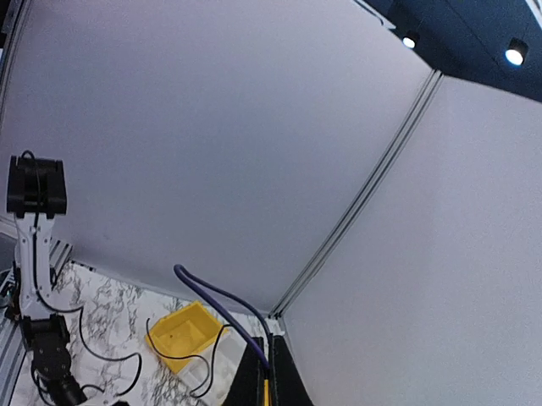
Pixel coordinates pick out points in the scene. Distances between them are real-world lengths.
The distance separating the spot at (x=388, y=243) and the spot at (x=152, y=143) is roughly 639 mm.
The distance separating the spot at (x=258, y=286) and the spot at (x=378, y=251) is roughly 423 mm.
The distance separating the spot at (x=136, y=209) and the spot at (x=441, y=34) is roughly 4459 mm.
